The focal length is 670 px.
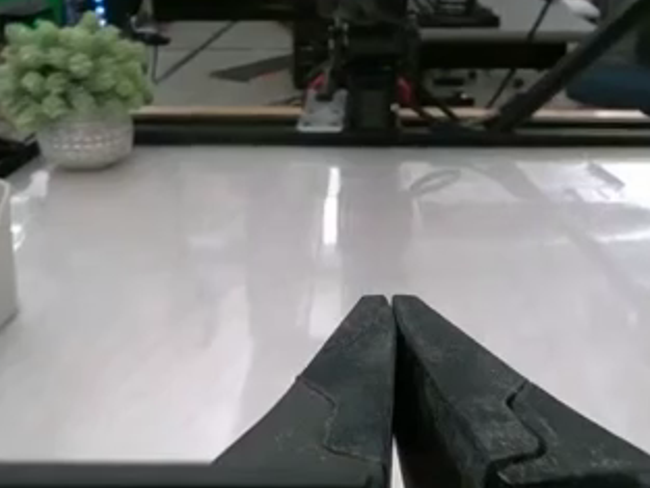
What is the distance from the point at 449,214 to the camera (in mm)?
566

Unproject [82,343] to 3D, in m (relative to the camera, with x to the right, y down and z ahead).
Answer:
(-0.144, 0.059, 0.402)

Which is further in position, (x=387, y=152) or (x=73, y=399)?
(x=387, y=152)

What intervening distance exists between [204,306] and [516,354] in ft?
0.64

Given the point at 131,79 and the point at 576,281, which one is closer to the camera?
the point at 576,281

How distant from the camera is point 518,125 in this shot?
0.73 metres

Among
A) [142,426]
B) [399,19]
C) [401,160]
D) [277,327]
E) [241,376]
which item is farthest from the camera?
[401,160]

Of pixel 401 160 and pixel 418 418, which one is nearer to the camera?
pixel 418 418

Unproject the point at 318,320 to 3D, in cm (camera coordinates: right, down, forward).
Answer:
(-0.4, 4.7, 42.2)

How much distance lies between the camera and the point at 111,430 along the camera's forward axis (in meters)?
0.33

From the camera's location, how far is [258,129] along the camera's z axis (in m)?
0.75

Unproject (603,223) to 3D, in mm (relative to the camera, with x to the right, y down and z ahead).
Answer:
(226, -17, 544)

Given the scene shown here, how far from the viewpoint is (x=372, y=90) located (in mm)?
726

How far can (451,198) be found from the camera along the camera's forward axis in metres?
0.60

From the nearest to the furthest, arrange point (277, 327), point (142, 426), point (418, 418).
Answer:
point (418, 418)
point (142, 426)
point (277, 327)

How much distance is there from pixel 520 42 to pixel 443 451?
3.579 ft

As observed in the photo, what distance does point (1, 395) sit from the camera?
36.1cm

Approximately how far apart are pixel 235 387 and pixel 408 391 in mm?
290

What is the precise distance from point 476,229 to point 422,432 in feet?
1.55

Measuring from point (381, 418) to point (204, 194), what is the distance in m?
0.56

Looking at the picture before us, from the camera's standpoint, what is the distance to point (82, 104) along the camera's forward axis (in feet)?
2.03

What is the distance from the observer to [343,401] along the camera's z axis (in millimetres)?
70

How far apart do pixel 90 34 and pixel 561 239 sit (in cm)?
46.4
